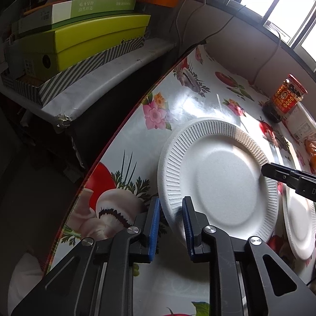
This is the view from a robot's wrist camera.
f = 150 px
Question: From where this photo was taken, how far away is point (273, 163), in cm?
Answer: approximately 16.0 centimeters

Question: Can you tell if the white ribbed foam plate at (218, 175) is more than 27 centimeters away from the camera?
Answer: no

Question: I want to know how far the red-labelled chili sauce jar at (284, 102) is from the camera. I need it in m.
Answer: approximately 0.242 meters

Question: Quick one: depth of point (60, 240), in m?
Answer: approximately 0.089 meters

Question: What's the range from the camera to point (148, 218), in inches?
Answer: approximately 3.5 inches

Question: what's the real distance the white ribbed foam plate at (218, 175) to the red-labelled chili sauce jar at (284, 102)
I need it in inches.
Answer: approximately 11.5 inches

